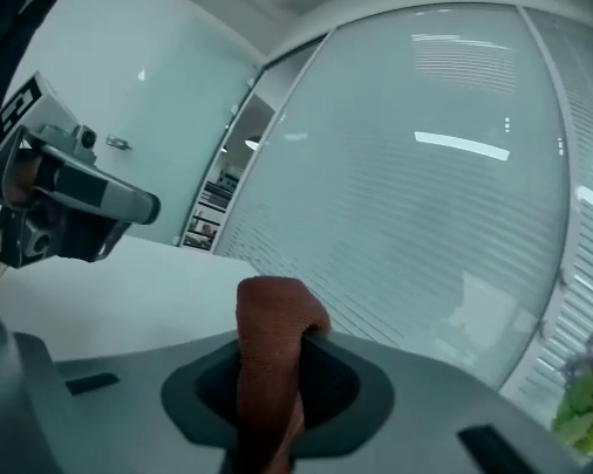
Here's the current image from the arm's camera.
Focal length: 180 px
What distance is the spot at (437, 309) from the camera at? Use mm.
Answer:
279 mm
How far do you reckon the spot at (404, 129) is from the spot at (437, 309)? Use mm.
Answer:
448 mm
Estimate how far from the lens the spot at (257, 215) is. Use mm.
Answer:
727 mm
